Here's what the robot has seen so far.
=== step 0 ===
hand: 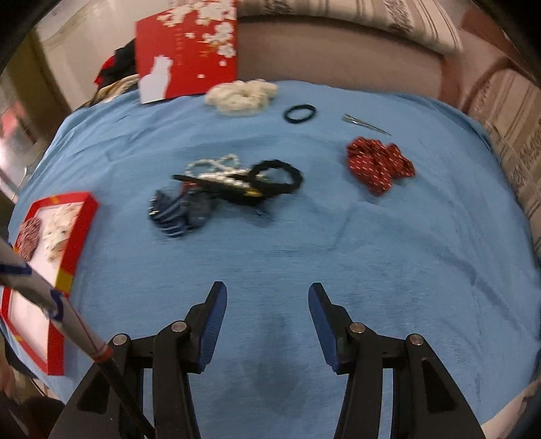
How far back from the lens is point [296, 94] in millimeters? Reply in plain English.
Looks like 333 millimetres.
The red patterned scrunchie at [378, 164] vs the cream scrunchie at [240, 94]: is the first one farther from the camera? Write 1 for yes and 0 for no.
0
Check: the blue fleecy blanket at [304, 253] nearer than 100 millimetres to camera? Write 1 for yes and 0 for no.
0
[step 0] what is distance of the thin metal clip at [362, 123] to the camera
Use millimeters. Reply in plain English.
I'd say 275 millimetres.
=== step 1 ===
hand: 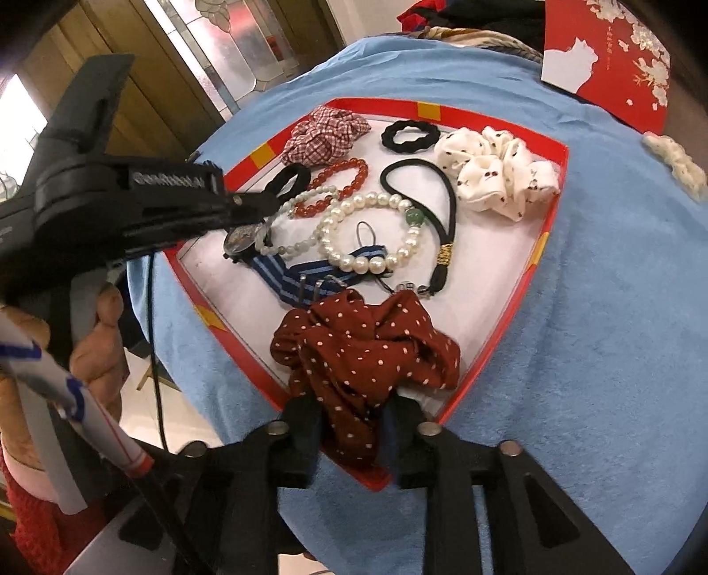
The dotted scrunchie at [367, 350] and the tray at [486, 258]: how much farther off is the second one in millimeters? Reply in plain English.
39 millimetres, approximately.
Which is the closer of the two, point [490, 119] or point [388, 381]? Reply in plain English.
Point [388, 381], I think.
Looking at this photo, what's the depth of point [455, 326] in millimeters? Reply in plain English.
Looks like 130 millimetres.
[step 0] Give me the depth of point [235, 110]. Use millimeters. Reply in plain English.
About 289 millimetres from the camera.
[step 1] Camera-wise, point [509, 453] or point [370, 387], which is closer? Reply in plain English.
I'd say point [509, 453].
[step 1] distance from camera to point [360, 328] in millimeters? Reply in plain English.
I'd say 110 millimetres.
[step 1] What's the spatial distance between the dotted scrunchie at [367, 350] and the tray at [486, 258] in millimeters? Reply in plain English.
Around 93 millimetres, point to point.
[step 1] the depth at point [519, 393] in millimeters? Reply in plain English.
Roughly 109 millimetres from the viewpoint.
